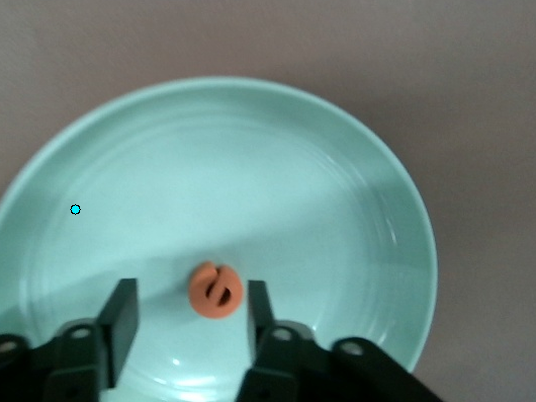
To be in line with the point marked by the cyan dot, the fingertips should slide 2.0 inches to the left.
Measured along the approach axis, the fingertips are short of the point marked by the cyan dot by 0.3 inches.
